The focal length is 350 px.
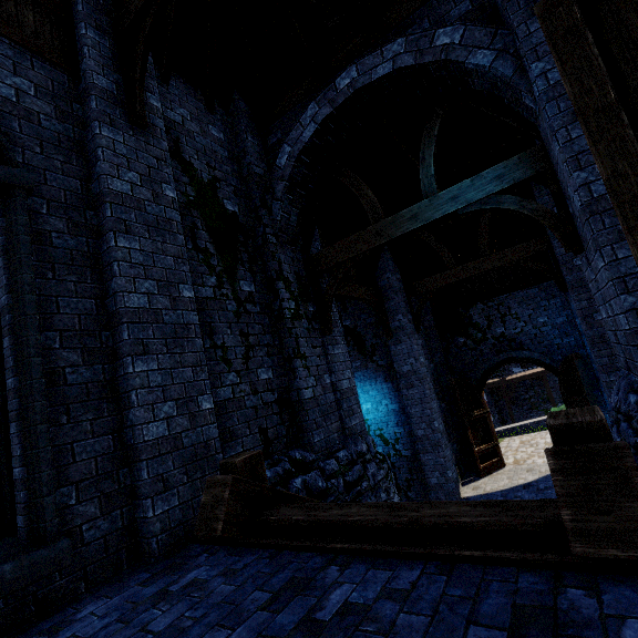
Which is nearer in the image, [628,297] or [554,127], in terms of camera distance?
[628,297]

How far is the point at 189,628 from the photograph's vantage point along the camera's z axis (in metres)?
2.25

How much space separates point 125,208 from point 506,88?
17.4ft

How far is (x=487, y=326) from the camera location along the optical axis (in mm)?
13347

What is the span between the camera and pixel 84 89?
4.55 m

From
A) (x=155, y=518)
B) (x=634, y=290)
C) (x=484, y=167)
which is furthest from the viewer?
(x=484, y=167)

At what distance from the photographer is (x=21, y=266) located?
3308mm

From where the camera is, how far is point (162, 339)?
4222mm

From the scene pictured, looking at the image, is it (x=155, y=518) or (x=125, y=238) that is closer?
(x=155, y=518)

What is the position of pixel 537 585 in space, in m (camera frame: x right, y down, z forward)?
(1.19, 1.46, 1.92)

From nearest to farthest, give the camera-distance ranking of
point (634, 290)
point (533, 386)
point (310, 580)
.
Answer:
point (310, 580) < point (634, 290) < point (533, 386)

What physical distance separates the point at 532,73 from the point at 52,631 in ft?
23.8

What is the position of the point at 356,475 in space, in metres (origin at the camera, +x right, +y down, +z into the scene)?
(0.64, 2.74, 6.14)

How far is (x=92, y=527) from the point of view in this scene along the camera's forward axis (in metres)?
3.35

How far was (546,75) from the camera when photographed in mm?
4303

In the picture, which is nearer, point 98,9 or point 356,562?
point 356,562

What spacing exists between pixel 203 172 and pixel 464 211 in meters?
4.46

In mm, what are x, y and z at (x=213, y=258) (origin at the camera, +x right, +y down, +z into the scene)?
(-1713, -968, 5720)

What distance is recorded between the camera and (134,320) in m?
4.01

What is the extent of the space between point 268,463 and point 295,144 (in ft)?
18.2

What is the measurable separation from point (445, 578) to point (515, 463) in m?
13.1

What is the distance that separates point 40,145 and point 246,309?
10.8 ft

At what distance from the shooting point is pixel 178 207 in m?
5.44
